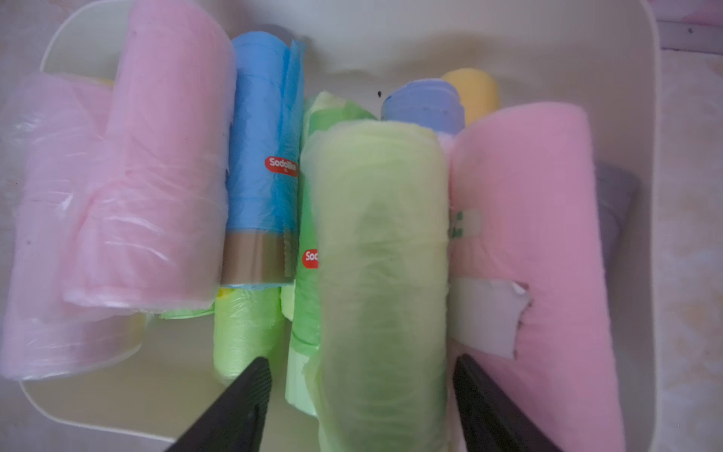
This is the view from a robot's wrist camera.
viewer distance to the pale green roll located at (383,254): 0.081 m.
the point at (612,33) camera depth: 0.139 m.
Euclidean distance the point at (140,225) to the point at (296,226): 0.073 m.
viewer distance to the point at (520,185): 0.087 m.
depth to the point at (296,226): 0.153 m.
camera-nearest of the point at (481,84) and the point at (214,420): The point at (214,420).
